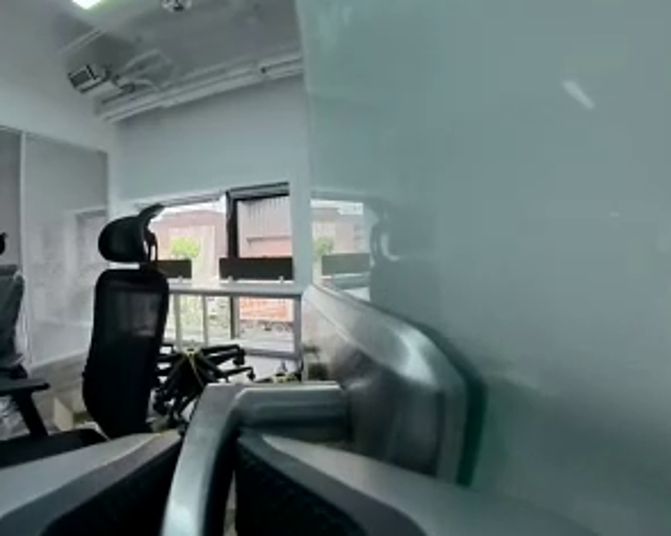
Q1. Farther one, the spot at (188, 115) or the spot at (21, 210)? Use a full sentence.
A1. Of the pair the spot at (188, 115) and the spot at (21, 210), the one farther out is the spot at (188, 115).

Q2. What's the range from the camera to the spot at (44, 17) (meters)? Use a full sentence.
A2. Relative to the camera, the spot at (44, 17) sits at a depth of 2.35 m.

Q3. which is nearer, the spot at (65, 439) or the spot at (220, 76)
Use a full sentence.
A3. Of the spot at (65, 439) and the spot at (220, 76), the shallower in depth is the spot at (65, 439).

